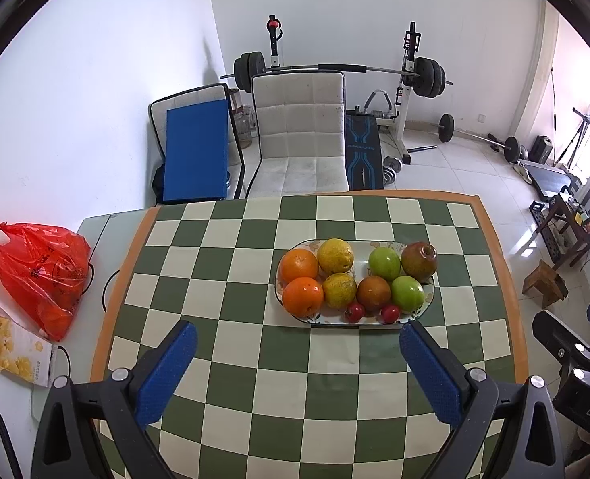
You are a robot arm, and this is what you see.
larger camera distance point (127, 354) or point (300, 139):
point (300, 139)
sensor-to-point (343, 351) distance (cm):
35.3
point (204, 124) depth from viewpoint (cm):
91.8
